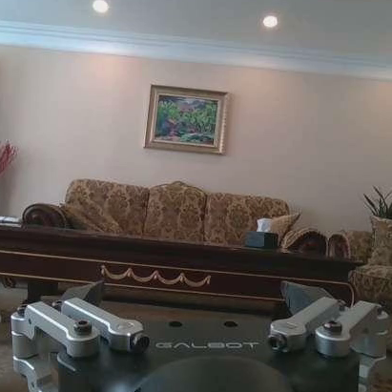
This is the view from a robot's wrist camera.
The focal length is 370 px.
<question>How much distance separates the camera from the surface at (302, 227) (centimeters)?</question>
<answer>379.4 cm.</answer>
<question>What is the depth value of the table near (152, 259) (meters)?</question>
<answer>1.556 m.</answer>
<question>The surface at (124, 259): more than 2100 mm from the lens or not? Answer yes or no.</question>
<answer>No.</answer>
